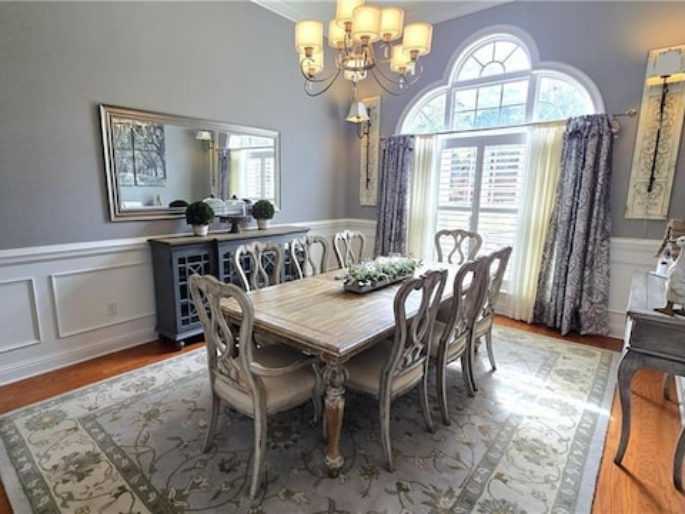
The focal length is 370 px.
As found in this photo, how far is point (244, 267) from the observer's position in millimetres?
3603

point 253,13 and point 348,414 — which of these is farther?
point 253,13

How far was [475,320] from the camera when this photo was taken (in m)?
2.47

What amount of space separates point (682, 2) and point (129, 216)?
4736 millimetres

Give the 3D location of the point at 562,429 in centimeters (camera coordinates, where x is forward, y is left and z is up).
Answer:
(228, -126, -99)

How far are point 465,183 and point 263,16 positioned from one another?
2.78 metres

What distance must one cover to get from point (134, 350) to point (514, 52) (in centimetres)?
465

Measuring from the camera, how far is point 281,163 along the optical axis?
168 inches

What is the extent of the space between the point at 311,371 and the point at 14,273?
2.24 m

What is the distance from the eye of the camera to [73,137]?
2607 millimetres

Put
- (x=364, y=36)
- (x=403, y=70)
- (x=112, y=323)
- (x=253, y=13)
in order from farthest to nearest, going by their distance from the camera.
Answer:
(x=253, y=13)
(x=112, y=323)
(x=403, y=70)
(x=364, y=36)

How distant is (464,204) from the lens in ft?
14.3

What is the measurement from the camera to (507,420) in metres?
2.34

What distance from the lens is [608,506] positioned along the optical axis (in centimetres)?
176

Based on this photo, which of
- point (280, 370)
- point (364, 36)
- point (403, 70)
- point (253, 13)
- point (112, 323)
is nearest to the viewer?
point (280, 370)

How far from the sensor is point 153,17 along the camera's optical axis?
2921 millimetres

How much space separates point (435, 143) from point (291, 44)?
196 cm

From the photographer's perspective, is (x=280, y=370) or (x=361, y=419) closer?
(x=280, y=370)

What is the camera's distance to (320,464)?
73.4 inches

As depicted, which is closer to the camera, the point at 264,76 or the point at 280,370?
the point at 280,370

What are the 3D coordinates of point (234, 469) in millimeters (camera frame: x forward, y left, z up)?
(1802, 536, -1040)

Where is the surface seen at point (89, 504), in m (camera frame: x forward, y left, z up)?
(1.55, 1.11, -1.08)

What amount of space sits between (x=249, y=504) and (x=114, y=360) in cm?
194
